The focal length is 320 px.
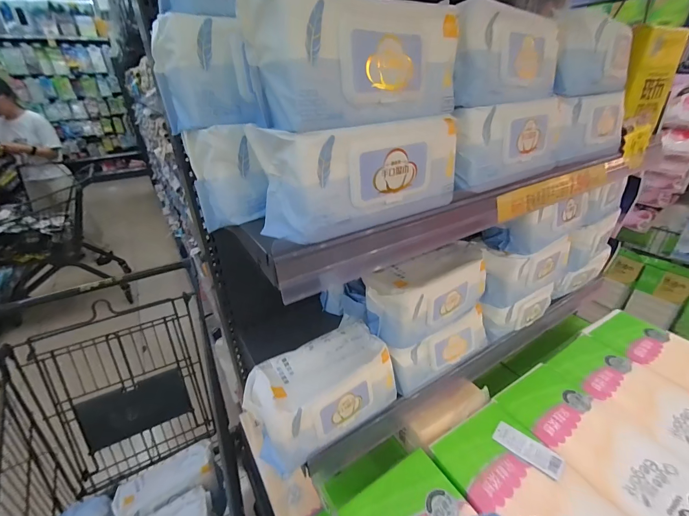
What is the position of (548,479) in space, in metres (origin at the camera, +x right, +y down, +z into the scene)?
(0.293, 0.318, 0.461)

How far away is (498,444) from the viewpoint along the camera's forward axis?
0.503 meters

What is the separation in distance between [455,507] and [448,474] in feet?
0.138

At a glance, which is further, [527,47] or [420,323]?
[420,323]

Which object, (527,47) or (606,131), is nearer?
(527,47)

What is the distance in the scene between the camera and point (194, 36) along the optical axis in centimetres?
29.2

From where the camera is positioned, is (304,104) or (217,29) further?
(217,29)

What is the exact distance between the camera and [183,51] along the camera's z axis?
0.968 ft

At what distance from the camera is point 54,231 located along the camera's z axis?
2.075 metres

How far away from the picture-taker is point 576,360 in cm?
62.3

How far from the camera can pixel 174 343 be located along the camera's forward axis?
988 millimetres

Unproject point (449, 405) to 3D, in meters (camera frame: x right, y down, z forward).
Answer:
(0.185, 0.259, 0.565)

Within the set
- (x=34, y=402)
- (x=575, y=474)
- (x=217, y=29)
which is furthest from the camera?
(x=34, y=402)

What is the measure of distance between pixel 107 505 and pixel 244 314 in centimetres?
52.6

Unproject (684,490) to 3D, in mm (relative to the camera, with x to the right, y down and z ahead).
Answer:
(471, 322, 445)

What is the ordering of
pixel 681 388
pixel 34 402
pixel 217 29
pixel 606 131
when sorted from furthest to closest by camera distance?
pixel 34 402 > pixel 681 388 > pixel 606 131 > pixel 217 29

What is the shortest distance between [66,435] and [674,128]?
2430 mm

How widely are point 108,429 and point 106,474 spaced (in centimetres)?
13.3

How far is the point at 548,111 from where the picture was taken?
1.386 ft

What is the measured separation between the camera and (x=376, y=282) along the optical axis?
490 mm

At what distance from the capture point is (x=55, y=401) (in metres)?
0.856

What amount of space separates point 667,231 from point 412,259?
5.929 feet

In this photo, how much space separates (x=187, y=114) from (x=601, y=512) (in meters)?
0.700
